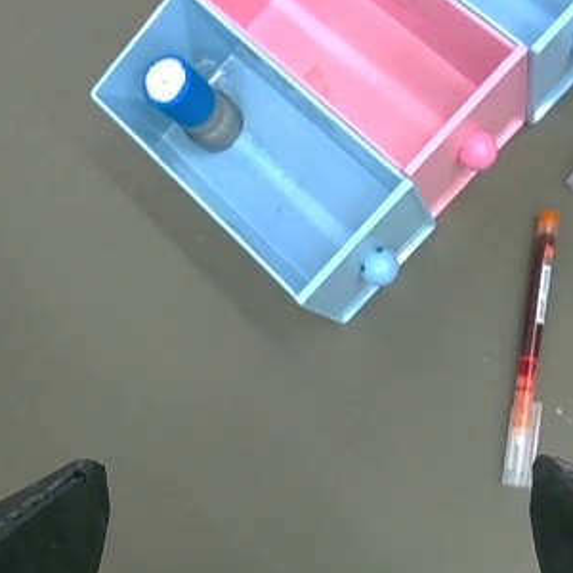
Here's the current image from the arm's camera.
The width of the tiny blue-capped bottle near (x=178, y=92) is 26mm.
